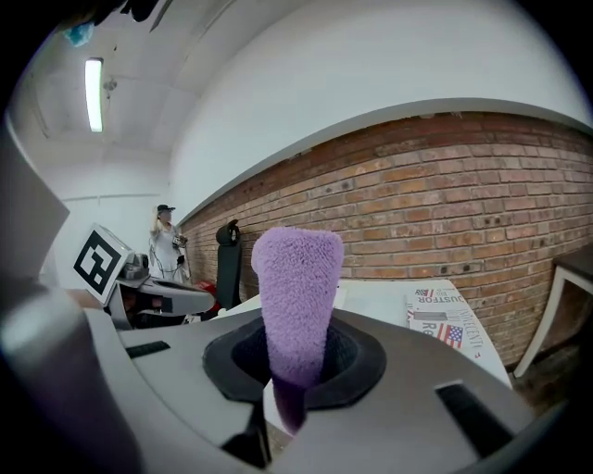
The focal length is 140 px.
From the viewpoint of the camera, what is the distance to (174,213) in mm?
2033

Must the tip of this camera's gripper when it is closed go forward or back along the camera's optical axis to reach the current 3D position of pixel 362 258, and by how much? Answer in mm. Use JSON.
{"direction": "forward", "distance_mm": 502}

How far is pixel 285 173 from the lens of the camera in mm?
790

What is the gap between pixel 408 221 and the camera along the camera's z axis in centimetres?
48.6

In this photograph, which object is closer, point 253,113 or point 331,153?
point 331,153

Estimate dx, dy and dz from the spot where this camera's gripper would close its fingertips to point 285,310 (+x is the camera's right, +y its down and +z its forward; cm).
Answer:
(0.1, -1.9, -4.8)

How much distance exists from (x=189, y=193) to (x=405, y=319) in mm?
2114

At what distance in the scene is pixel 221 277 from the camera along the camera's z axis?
95.8 centimetres

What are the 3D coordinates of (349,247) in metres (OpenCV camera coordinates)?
(0.243, 0.058, 0.637)

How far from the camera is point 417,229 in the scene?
46.8 centimetres

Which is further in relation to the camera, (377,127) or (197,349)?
(377,127)

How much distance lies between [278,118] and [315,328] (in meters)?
0.861

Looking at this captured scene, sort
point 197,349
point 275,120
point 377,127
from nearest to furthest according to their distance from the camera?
1. point 197,349
2. point 377,127
3. point 275,120

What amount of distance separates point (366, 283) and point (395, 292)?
0.144 meters

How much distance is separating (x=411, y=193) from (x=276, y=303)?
65.2cm

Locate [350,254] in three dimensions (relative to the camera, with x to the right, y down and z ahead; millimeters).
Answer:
(248, 89, 638)

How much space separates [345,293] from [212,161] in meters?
1.349

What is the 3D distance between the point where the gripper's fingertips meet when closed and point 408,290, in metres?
0.555

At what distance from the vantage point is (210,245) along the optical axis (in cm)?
148.5

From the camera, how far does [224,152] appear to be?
35.18 inches

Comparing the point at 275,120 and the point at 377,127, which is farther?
the point at 275,120

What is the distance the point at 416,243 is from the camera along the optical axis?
1.556ft

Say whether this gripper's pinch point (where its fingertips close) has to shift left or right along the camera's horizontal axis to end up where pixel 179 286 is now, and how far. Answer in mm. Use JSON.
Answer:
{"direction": "left", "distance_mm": 192}

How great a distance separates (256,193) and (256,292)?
2.553ft

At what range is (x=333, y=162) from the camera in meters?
0.630

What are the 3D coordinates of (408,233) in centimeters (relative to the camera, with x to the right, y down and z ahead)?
(45.3, -0.7, 49.1)

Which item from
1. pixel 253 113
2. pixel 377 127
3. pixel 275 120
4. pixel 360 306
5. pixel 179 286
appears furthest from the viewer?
pixel 253 113
